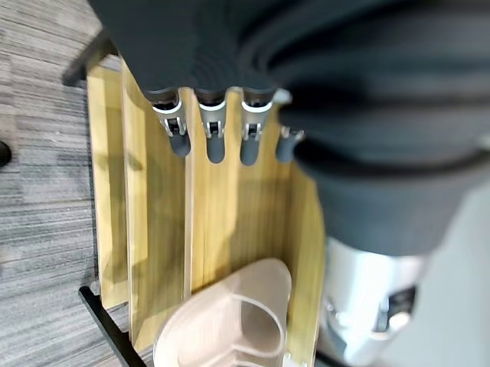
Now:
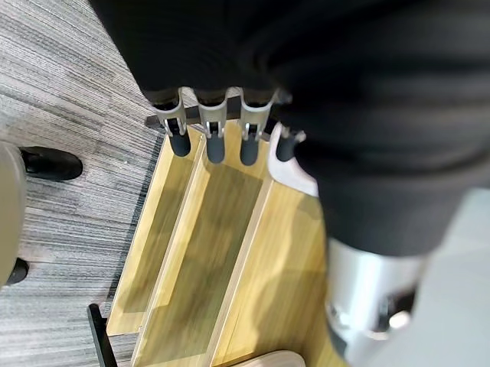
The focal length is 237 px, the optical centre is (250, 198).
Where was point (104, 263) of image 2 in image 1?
[78, 245]
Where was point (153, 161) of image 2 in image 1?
[87, 124]
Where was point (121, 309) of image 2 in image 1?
[110, 281]
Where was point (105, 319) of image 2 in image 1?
[98, 296]
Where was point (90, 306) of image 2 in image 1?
[80, 289]
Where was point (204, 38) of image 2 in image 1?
on the gripper
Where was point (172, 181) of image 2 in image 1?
[115, 143]
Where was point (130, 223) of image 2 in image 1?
[90, 198]
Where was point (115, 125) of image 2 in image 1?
[29, 93]
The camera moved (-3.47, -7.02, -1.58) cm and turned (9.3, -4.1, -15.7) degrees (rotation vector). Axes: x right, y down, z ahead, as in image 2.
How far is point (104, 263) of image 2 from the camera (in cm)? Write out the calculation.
Match in image 1: (78, 245)
Lens distortion: small
Without the rotation = (78, 245) rotated by (-9.3, 4.1, 15.7) degrees = (87, 237)
Disparity in y = 237 − 263 = -26 px
Pixels from centre = 237 − 198 = 39 px
Depth = (focal length × move down − pixels from centre × move ahead) ÷ disparity = (237 × (-7.02) − 39 × (-1.58)) ÷ (-26) = (-1663.74 − (-61.62)) ÷ (-26) = -1602.12 ÷ (-26) = 61.6 cm
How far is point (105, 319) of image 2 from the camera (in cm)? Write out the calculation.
Match in image 1: (98, 296)
Lens distortion: small
Without the rotation = (98, 296) rotated by (-9.3, 4.1, 15.7) degrees = (86, 293)
Disparity in y = 293 − 319 = -26 px
Pixels from centre = 293 − 198 = 95 px
Depth = (focal length × move down − pixels from centre × move ahead) ÷ disparity = (237 × (-7.02) − 95 × (-1.58)) ÷ (-26) = (-1663.74 − (-150.1)) ÷ (-26) = -1513.64 ÷ (-26) = 58.2 cm
